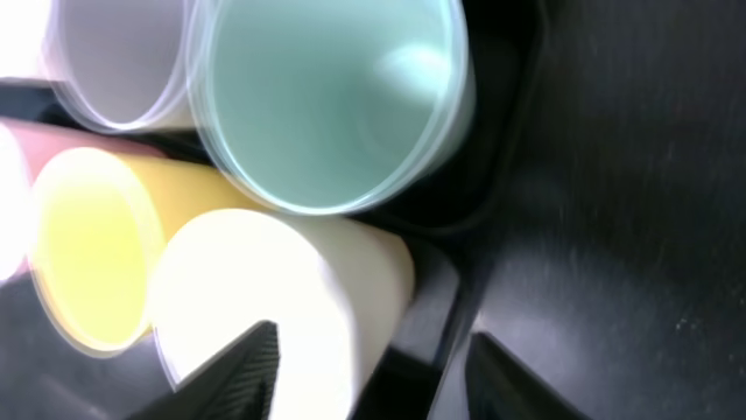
[request] What's the fingertip-to-target distance if the target is the pale green cup in mm?
[reply] 98
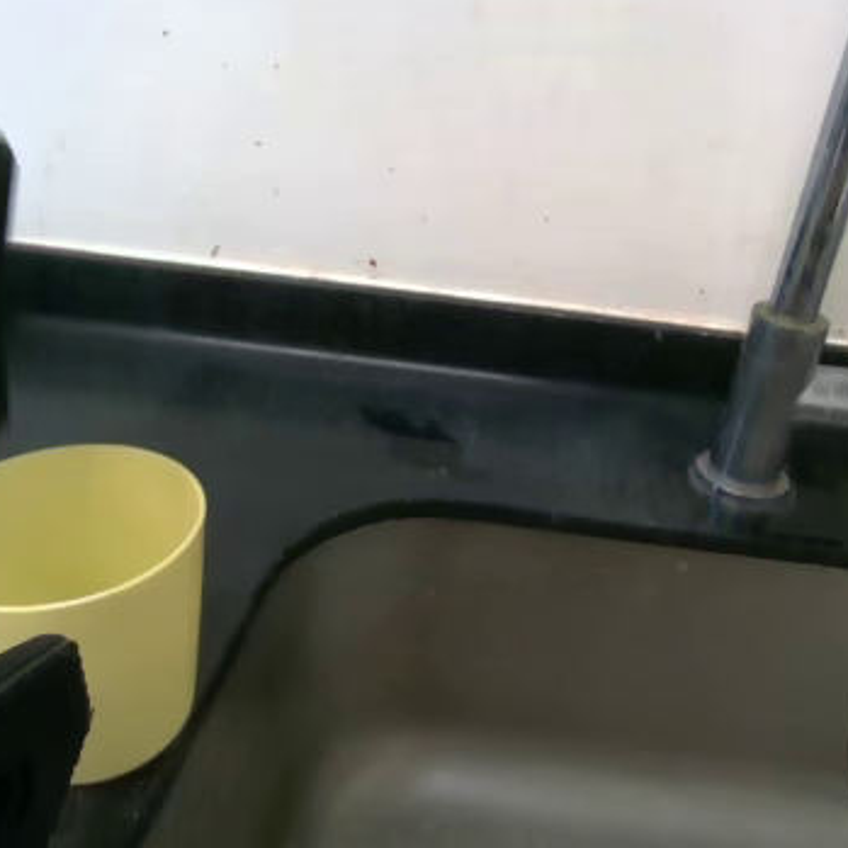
[request] What's the fingertip-to-target distance if the target is the tap in mm?
[reply] 332
